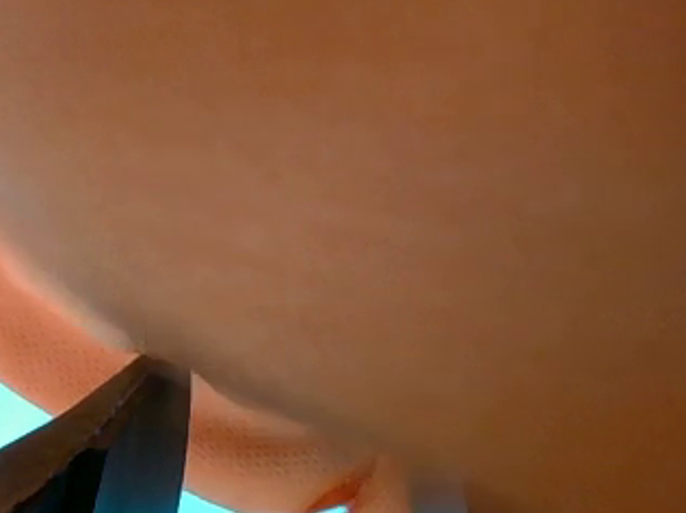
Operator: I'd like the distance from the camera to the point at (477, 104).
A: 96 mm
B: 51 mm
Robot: A: 96 mm
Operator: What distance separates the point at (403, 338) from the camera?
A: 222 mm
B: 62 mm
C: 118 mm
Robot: C: 118 mm
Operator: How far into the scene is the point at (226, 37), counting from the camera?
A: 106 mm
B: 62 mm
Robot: A: 106 mm
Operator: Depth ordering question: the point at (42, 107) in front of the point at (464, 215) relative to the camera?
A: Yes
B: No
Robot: B: No
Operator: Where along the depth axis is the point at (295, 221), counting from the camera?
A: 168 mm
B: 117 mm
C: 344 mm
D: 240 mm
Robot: B: 117 mm
